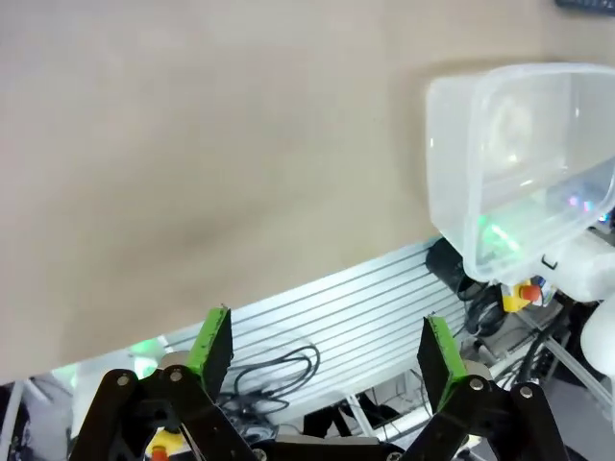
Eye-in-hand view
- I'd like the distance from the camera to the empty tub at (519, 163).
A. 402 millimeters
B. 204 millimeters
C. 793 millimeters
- A
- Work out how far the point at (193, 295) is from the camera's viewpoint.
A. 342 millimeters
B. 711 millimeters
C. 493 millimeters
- A
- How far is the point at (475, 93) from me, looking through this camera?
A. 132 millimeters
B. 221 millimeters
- B
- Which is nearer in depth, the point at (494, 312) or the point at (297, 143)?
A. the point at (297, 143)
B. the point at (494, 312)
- A
